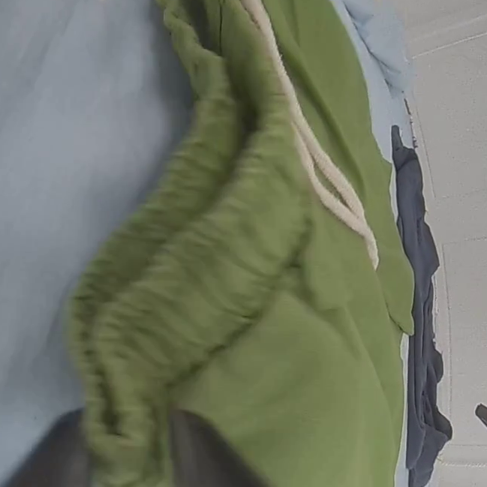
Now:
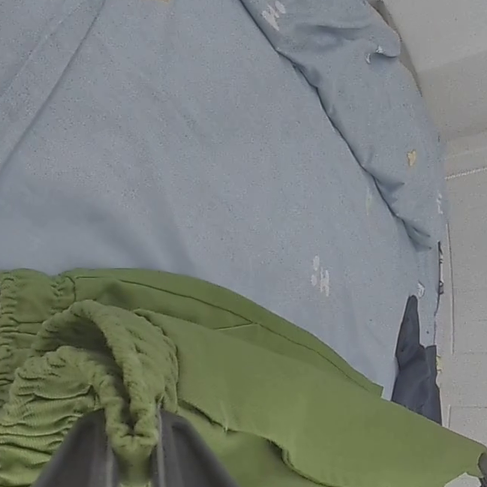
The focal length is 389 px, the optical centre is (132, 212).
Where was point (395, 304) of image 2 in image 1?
[383, 121]
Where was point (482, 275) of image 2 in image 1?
[450, 131]
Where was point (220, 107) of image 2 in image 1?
out of view
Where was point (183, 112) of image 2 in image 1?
out of view
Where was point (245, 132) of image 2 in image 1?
out of view
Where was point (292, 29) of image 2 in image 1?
out of view
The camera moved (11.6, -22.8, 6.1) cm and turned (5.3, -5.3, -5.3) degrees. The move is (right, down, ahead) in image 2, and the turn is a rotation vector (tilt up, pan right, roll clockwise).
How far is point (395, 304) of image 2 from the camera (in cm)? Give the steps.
Same point in image 1: (383, 121)
Lens distortion: too large to triangulate
Estimated depth: about 54.2 cm
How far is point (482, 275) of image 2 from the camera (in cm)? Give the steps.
Same point in image 1: (450, 131)
Lens distortion: too large to triangulate
Estimated depth: about 79.0 cm
